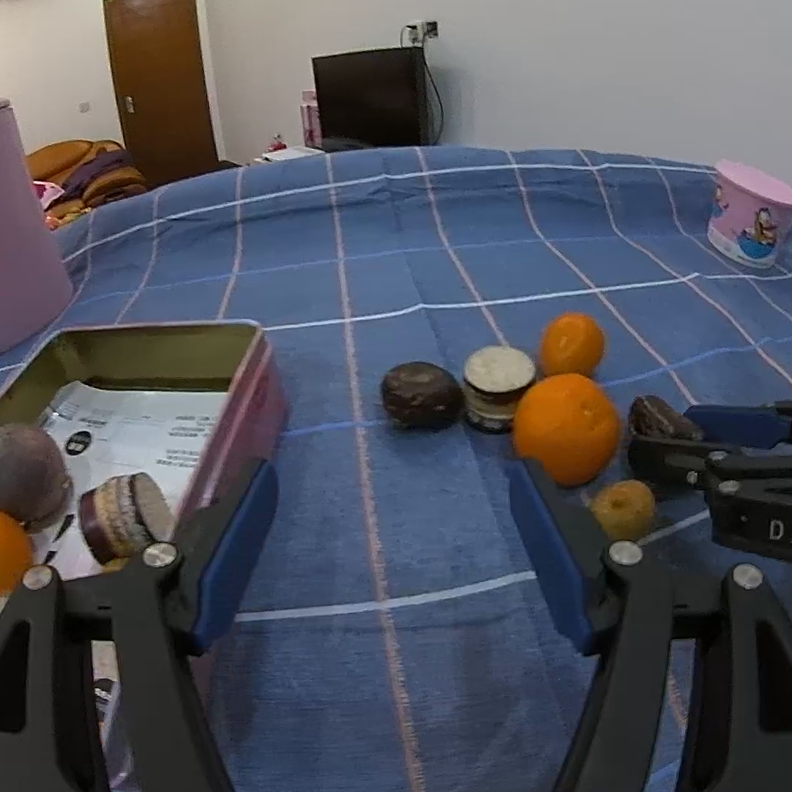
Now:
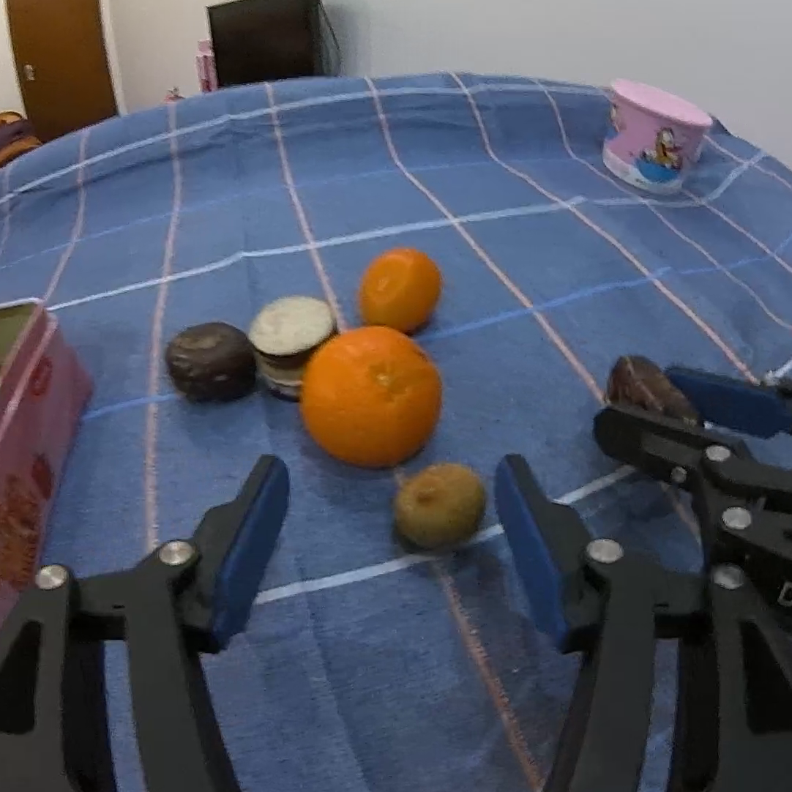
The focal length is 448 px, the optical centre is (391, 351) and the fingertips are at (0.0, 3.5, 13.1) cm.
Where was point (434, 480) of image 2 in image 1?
[623, 491]
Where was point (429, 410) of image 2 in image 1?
[613, 440]
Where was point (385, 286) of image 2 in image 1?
[564, 343]
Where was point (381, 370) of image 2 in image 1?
[585, 406]
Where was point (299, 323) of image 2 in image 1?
[507, 368]
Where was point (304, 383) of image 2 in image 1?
[515, 416]
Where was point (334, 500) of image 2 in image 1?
[534, 511]
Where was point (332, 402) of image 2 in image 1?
[545, 431]
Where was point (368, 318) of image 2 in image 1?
[552, 368]
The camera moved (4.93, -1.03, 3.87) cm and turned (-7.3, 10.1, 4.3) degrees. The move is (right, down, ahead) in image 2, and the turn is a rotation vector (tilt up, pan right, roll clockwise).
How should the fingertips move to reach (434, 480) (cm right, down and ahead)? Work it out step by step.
In image 1: (623, 491)
Lens distortion: too large to triangulate
Depth ≈ 12.3 cm
Right of the camera ≈ 1.2 cm
Down from the camera ≈ 3.7 cm
From the fingertips = (right, down, depth) − fingertips = (1.2, 3.7, 12.3) − (0.0, 3.5, 13.1) = (1.2, 0.2, -0.8) cm
Would closing now pinch that exact spot? yes
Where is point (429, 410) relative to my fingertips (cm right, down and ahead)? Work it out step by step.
In image 1: (613, 440)
Lens distortion: too large to triangulate
Depth ≈ 13.7 cm
Right of the camera = (x − centre x) × depth ÷ focal length = (429 − 391) × 13.7 ÷ 448 = 1.2 cm
Down from the camera = (y − centre y) × depth ÷ focal length = (410 − 351) × 13.7 ÷ 448 = 1.8 cm
From the fingertips = (right, down, depth) − fingertips = (1.2, 1.8, 13.7) − (0.0, 3.5, 13.1) = (1.2, -1.7, 0.6) cm
Would closing now pinch that exact spot? maybe
